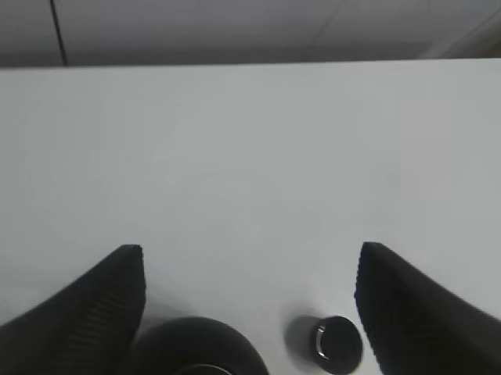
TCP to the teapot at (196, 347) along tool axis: 0.118 meters
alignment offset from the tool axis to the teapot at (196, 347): 0.036 meters to the left, then 0.148 meters down
